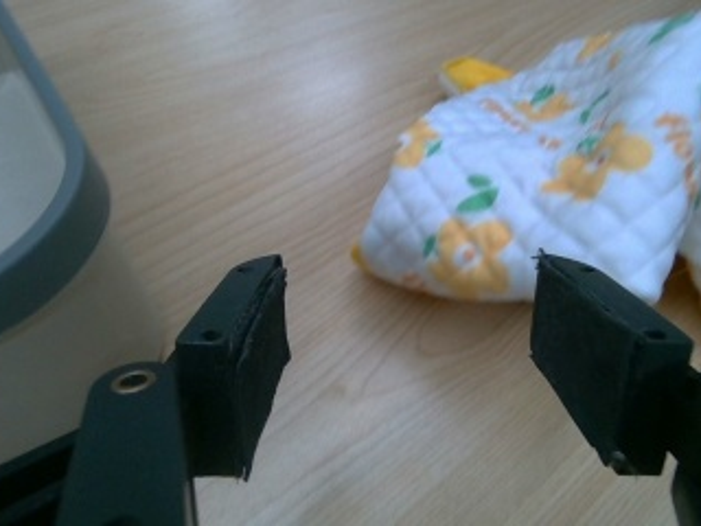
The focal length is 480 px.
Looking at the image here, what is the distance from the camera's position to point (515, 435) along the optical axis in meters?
0.163

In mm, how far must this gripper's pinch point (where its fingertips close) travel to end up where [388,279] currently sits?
64

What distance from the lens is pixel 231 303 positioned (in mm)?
81

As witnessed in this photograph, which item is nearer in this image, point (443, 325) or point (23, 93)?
point (443, 325)

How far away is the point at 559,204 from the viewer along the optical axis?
0.452 ft

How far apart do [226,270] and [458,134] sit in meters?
0.110

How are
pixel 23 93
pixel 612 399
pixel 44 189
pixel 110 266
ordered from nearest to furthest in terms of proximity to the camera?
pixel 612 399
pixel 110 266
pixel 44 189
pixel 23 93

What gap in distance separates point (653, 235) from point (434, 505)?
4.11 inches

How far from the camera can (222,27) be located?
0.323 meters

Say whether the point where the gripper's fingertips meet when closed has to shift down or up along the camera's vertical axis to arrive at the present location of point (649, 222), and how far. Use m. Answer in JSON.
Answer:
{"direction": "up", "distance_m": 0.018}

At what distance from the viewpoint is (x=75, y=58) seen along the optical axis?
0.303 metres

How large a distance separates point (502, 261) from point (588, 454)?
0.076 m

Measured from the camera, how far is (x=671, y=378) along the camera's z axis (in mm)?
69

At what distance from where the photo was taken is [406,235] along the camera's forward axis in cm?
15.9

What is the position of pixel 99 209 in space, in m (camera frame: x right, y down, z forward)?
(-0.060, -0.013, 0.115)

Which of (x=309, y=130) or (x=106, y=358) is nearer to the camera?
(x=106, y=358)

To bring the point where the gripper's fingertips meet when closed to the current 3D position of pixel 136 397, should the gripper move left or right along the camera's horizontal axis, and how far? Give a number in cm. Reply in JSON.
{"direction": "left", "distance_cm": 4.0}

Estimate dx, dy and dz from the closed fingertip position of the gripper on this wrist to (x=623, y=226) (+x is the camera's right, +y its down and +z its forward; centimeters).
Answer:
(6.1, -1.7, 1.3)

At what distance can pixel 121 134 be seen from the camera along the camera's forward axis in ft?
0.850

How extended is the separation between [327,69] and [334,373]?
0.648 ft

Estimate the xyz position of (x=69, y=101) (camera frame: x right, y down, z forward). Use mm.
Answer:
(-162, -93, 277)

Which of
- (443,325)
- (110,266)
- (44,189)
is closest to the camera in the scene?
(110,266)

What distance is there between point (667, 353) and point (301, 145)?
212 millimetres

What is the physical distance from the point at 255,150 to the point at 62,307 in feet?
0.490

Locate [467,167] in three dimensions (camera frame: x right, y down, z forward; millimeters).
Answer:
(38, -31, 155)

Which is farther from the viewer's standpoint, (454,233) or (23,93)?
(23,93)

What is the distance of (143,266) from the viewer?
8.22 inches
